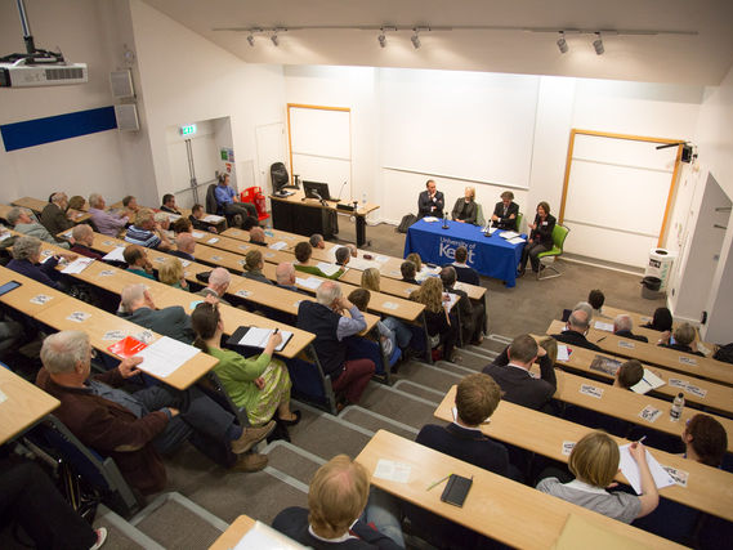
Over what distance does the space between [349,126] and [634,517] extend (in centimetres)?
928

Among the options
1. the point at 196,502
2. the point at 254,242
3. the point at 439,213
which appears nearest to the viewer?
the point at 196,502

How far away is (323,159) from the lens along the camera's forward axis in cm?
1126

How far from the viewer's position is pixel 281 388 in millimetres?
4088

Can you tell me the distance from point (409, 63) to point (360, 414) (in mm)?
6097

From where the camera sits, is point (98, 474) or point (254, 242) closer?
point (98, 474)

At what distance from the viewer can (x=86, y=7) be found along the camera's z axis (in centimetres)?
822

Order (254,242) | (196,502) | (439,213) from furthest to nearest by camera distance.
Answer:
(439,213)
(254,242)
(196,502)

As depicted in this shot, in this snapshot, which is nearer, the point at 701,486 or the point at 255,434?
the point at 701,486

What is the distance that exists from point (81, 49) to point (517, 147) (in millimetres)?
7560

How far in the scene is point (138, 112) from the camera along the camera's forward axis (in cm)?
880

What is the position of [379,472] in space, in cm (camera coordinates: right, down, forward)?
(7, 106, 274)

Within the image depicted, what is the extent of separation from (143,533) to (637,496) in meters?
2.84

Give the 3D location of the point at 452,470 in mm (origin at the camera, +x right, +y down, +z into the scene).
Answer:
(467, 1060, 2755)

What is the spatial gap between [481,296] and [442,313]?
1.12 metres

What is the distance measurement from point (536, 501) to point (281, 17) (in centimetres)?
742

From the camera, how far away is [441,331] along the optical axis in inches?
222

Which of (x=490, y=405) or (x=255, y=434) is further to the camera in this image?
(x=255, y=434)

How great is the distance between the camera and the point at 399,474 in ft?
8.93

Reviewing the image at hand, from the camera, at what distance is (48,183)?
8.50 metres

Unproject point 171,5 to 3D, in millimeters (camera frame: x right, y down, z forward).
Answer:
(-3188, -4412, 8276)

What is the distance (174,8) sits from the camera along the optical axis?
8.34 meters

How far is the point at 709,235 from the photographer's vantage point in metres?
6.59
